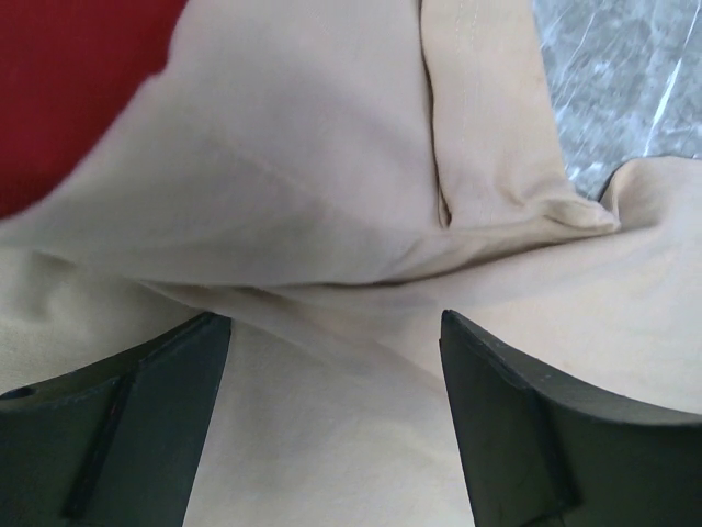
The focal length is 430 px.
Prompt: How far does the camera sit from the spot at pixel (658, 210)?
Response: Its depth is about 231 mm.

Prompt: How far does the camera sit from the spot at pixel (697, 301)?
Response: Its depth is about 281 mm.

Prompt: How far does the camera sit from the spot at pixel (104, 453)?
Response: Its depth is about 76 mm.

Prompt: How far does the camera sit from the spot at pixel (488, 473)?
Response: Its depth is about 97 mm.

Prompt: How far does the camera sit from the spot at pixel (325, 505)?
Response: Its depth is about 195 mm.

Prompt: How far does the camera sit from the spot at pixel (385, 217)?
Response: Its depth is about 156 mm.

